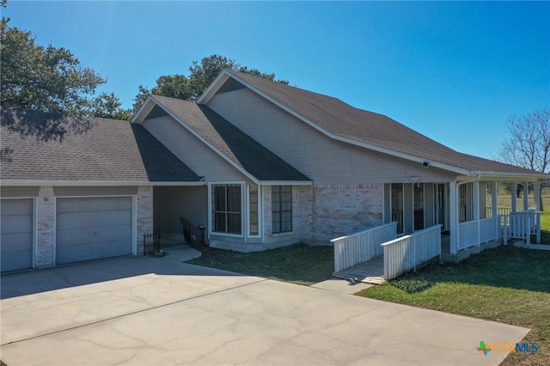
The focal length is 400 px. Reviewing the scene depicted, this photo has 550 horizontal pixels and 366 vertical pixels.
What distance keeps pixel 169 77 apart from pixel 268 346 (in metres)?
33.5

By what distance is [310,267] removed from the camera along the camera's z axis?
1168 centimetres

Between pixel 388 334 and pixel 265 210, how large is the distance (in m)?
8.50

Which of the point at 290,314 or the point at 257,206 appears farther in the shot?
the point at 257,206

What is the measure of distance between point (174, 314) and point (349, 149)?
888cm

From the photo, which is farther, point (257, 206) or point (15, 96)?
point (15, 96)

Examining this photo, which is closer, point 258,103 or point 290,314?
point 290,314

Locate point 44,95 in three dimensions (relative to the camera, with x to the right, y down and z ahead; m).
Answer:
(-14.96, -5.65, 26.20)

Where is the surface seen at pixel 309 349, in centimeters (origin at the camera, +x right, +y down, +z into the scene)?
(49, 236, 574)

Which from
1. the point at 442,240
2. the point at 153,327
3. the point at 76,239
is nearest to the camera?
the point at 153,327

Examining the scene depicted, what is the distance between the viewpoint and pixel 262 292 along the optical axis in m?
8.95

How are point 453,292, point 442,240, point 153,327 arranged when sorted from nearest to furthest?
point 153,327 < point 453,292 < point 442,240

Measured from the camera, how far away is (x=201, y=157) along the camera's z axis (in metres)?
15.8

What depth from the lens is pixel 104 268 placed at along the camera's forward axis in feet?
38.6

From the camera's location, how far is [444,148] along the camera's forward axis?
75.4 ft

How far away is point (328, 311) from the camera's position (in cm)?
754

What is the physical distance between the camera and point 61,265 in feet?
39.4

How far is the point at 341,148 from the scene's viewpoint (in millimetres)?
14430

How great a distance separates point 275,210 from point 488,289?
25.6 feet

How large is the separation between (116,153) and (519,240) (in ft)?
52.3

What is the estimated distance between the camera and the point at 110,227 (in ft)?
44.2

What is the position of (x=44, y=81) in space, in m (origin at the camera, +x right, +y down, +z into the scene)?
(-14.54, -6.42, 25.47)

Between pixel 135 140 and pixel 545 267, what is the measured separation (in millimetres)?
15204
